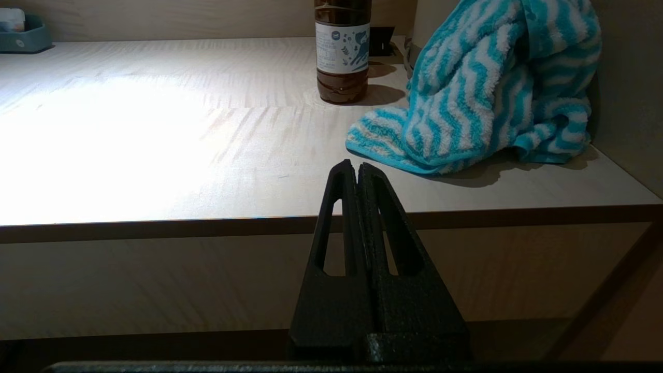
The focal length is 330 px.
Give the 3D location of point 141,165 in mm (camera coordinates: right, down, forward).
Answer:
(-185, -22, 324)

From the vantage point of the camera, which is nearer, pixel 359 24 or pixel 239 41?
pixel 359 24

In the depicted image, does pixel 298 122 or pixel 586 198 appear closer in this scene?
pixel 586 198

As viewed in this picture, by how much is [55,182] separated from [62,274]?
84 mm

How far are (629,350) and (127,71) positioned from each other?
0.75 metres

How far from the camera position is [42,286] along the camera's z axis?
301mm

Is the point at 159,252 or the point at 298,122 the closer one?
the point at 159,252

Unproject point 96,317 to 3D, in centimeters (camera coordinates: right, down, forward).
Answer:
(-23.6, 13.1, 33.2)

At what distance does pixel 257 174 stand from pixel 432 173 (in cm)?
15.8

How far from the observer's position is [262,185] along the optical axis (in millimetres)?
296

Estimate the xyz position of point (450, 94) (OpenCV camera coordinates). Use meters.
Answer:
(0.103, -0.080, 0.288)

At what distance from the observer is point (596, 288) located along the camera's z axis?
338 mm

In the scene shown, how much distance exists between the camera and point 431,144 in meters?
0.29

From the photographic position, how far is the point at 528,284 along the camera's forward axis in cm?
32.7

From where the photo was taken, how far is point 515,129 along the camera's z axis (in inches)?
11.92

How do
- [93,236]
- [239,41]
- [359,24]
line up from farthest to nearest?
[239,41]
[359,24]
[93,236]

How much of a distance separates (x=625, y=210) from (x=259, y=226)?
30.1 centimetres

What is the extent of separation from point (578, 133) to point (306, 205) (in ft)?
0.83

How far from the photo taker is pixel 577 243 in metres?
0.29

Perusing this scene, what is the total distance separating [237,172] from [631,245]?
365 mm

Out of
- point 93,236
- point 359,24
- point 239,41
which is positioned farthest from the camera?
point 239,41

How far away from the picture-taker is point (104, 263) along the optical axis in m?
0.29

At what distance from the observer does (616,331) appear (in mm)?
350
